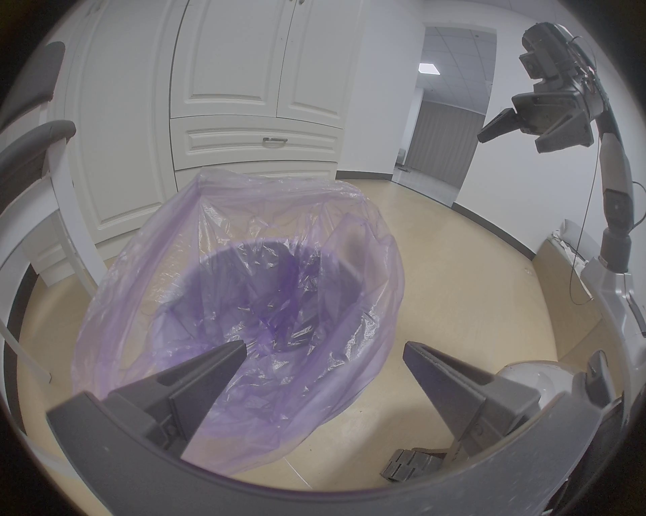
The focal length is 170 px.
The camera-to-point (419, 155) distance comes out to 17ft.
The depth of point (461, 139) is 13ft.
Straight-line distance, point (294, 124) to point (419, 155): 22ft.
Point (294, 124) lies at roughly 2ft from the camera.
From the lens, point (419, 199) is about 6ft away.
